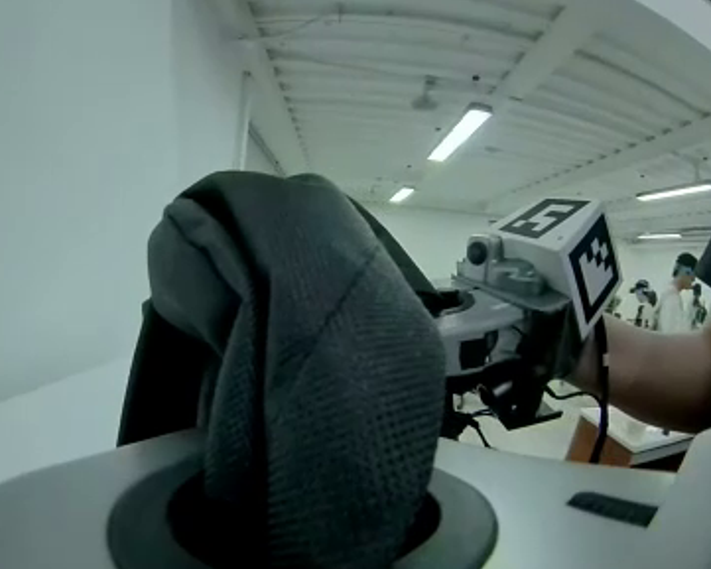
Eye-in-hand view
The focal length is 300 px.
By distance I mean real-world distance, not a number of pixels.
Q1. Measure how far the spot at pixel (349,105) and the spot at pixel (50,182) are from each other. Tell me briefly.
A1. About 2863 mm.

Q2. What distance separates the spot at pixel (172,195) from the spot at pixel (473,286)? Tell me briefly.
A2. Best guess: 1352 mm.

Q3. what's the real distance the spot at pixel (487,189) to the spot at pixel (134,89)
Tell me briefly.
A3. Just about 5442 mm.

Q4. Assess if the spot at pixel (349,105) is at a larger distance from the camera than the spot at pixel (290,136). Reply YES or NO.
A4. NO.

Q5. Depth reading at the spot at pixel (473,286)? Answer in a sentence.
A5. It's about 227 mm away.

